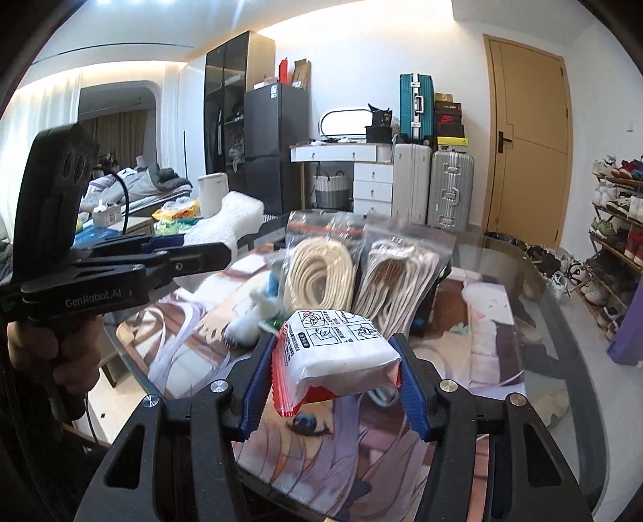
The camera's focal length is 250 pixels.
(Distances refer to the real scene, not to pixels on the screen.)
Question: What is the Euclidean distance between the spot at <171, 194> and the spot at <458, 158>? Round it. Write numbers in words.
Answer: two hundred twenty-four centimetres

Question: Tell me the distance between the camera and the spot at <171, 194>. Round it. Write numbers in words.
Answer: one hundred fifty-six centimetres

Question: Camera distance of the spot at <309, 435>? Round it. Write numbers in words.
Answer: fourteen centimetres

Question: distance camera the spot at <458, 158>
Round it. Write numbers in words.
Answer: one hundred fifty-four centimetres

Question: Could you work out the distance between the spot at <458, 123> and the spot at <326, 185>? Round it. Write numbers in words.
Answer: one hundred thirty-two centimetres

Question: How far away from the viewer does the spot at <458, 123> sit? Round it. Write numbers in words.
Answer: one hundred fifty-four centimetres

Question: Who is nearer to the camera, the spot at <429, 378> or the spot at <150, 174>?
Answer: the spot at <429, 378>

